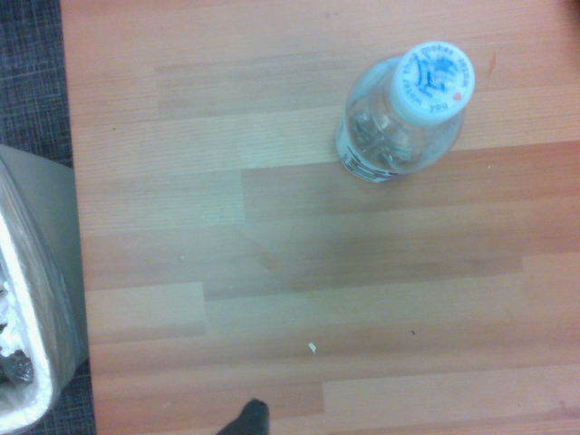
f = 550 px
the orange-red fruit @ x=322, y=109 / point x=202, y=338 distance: not found
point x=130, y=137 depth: 43.7cm
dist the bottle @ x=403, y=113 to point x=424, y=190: 19.4cm
